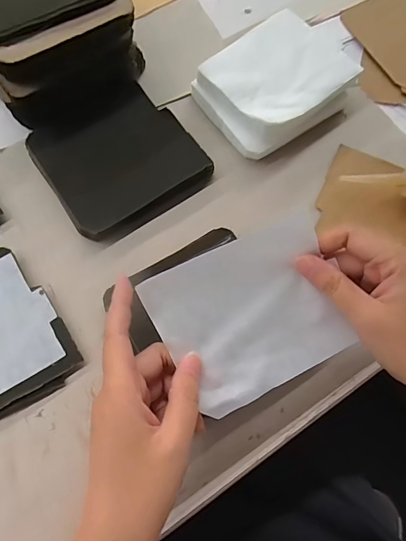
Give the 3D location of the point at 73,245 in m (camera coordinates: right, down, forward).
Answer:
(-0.122, -0.023, 0.382)

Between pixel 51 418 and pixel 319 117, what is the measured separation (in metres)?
0.367

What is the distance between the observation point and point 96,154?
1.282 feet

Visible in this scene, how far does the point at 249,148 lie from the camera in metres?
0.396

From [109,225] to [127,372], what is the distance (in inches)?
6.44

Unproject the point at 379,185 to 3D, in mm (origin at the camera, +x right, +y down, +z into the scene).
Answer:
(166, -80, 382)

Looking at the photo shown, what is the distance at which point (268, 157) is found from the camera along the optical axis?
411 mm

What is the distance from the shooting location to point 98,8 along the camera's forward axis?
35.2 centimetres

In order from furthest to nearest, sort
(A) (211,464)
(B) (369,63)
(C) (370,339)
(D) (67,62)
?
(B) (369,63) > (D) (67,62) > (A) (211,464) > (C) (370,339)

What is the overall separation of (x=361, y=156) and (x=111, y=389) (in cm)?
31.6

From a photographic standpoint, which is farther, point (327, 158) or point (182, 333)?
point (327, 158)

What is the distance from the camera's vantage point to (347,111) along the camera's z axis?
0.426 m

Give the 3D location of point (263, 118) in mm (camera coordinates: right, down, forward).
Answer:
(56, -140, 373)

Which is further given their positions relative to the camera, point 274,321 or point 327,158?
point 327,158

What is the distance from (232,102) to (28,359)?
29.6 centimetres

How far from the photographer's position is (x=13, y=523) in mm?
304

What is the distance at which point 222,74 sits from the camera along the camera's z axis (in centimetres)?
39.2

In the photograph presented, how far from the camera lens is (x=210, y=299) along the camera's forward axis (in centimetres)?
28.1

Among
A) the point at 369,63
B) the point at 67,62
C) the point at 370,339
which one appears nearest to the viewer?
the point at 370,339

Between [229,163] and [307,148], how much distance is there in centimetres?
8.4

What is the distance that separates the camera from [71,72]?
1.248ft

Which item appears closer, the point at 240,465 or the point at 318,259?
the point at 318,259

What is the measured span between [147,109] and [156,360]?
0.262m
